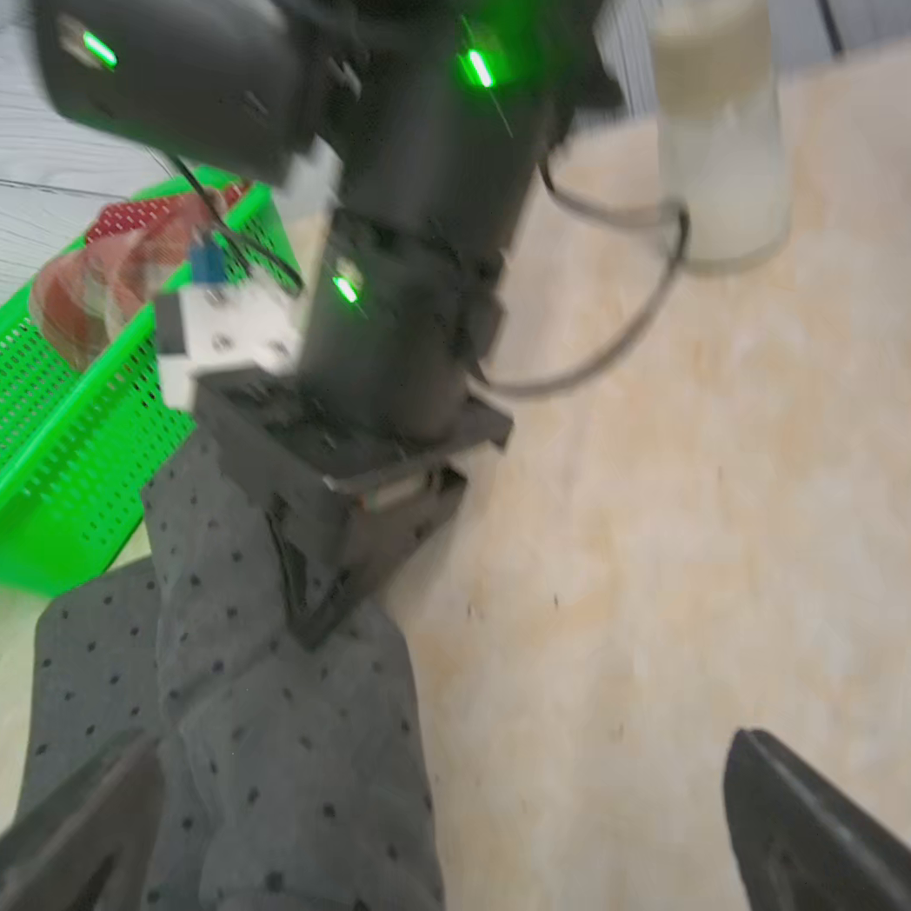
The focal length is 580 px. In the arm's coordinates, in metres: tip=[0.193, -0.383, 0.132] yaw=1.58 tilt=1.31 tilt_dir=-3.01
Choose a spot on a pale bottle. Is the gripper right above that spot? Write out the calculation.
Pale bottle: pixel (719, 139)
Going straight down, the gripper lands at: (590, 891)
Offset right in the image ≈ 0.130 m
Offset up in the image ≈ 0.246 m
Image right, in the arm's axes = (cos(yaw), sin(yaw)) = (cos(1.58), sin(1.58)) = (-0.009, 1.000)
Image up, in the arm's axes = (-sin(yaw), cos(yaw)) = (-1.000, -0.009)
Move = offset right · image right + offset up · image up = 0.130 · (-0.009, 1.000) + 0.246 · (-1.000, -0.009) = (-0.247, 0.128) m
Goal = tip + move = (0.193, -0.383) + (-0.247, 0.128) = (-0.054, -0.255) m
Length of the move = √((-0.247)² + 0.128²) = 0.278 m
Lined up (within 0.02 m)? 0.278 ≥ 0.02, so no
